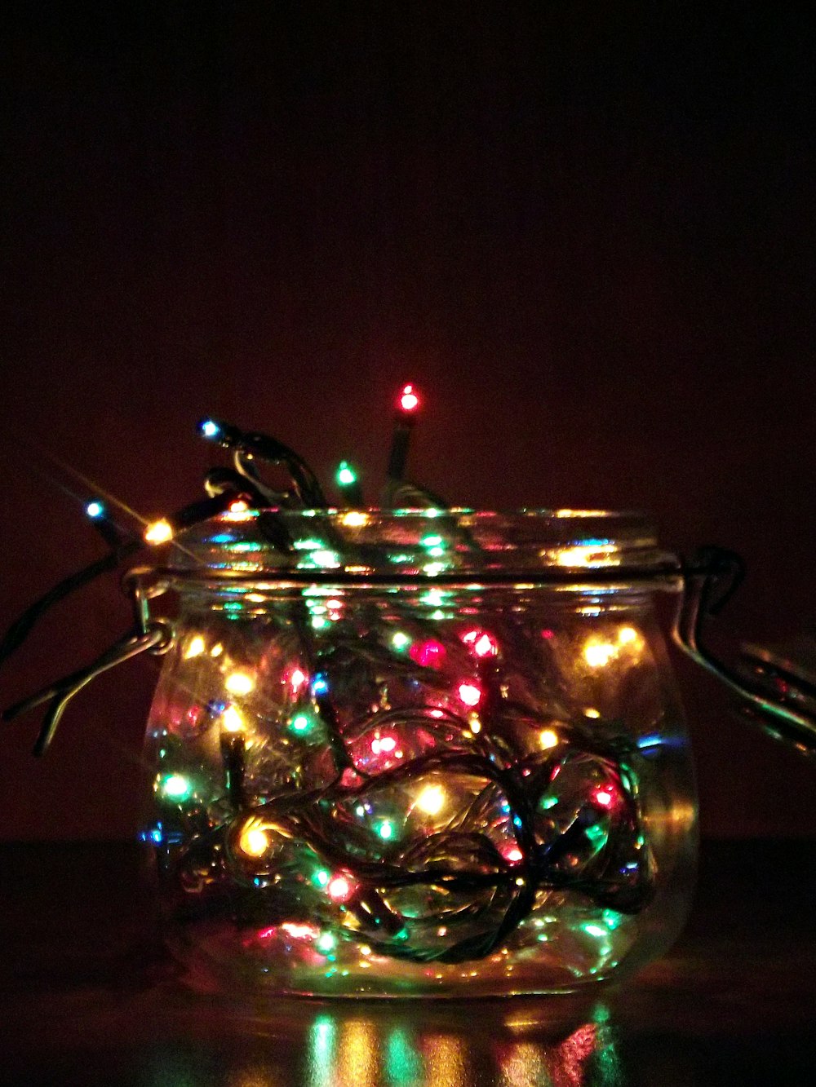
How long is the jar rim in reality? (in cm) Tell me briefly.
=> Probably 10.2 centimeters.
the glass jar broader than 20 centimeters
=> no
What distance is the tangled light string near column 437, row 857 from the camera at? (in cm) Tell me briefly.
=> 40.8 centimeters, roughly.
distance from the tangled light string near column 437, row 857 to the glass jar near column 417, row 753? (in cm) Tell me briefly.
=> approx 2.7 centimeters
